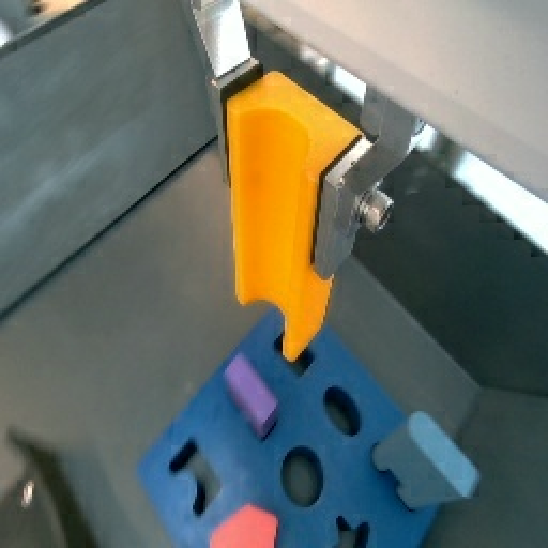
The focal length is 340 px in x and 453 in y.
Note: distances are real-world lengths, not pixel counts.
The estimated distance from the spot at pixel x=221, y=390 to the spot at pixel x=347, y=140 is 28.3 cm.
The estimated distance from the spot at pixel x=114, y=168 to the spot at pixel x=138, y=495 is 34.4 cm.
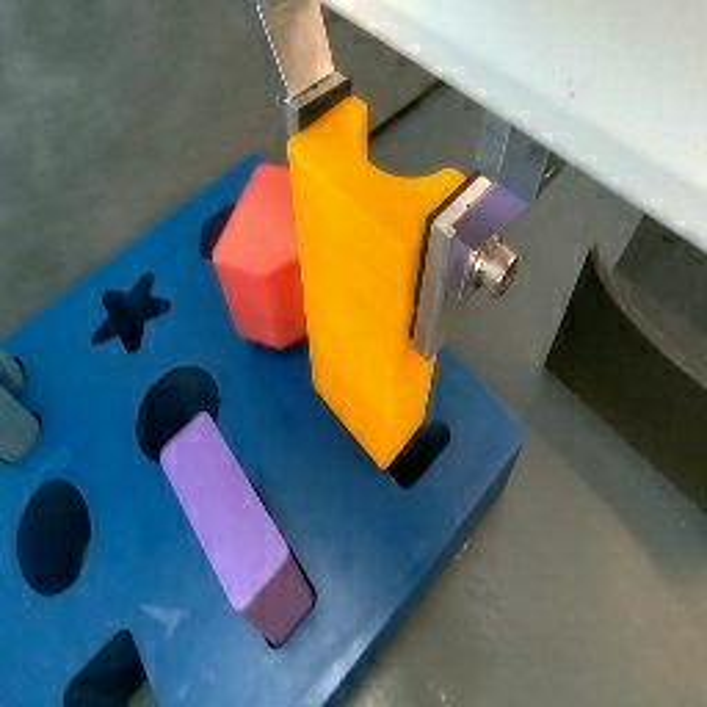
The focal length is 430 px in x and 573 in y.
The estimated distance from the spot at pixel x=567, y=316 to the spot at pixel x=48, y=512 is 28.2 cm.
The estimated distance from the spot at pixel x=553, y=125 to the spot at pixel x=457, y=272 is 3.8 cm.
